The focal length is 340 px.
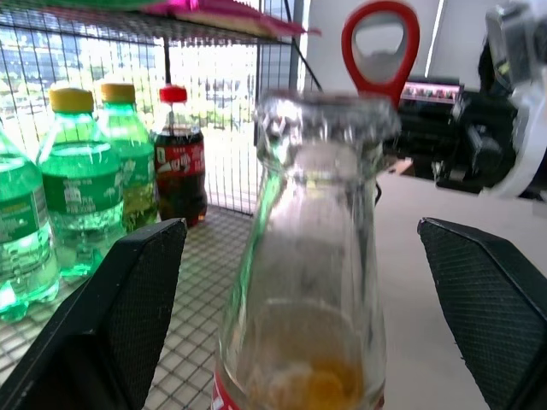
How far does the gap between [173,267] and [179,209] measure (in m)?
0.298

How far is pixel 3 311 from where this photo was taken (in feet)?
0.771

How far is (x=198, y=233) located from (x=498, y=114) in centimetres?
29.1

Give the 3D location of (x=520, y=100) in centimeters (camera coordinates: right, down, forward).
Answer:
(12.5, -5.4, 16.8)

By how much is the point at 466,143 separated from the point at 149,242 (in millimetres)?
169

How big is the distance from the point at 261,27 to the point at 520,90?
18.2 cm

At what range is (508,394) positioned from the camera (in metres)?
0.062

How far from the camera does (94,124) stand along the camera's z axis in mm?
266

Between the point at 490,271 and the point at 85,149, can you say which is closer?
the point at 490,271

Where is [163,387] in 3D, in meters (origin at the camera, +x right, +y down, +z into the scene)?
(-0.065, 0.107, 0.197)

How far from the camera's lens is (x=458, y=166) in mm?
186

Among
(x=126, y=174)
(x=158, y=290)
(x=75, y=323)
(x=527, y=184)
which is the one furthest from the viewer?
(x=126, y=174)

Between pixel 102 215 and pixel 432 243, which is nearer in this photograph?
pixel 432 243

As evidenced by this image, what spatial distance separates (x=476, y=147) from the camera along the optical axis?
16.7 cm

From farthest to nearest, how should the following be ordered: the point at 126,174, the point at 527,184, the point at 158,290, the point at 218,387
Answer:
the point at 126,174 → the point at 527,184 → the point at 218,387 → the point at 158,290

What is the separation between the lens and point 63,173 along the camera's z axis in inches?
9.71

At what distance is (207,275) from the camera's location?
296mm

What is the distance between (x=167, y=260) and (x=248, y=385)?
0.144 feet

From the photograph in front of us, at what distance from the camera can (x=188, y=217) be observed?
0.387 m

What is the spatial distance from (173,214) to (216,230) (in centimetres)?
5.4

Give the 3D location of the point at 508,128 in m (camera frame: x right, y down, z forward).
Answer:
(0.120, -0.040, 0.170)

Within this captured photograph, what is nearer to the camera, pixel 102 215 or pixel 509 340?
pixel 509 340

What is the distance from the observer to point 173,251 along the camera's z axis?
0.093m
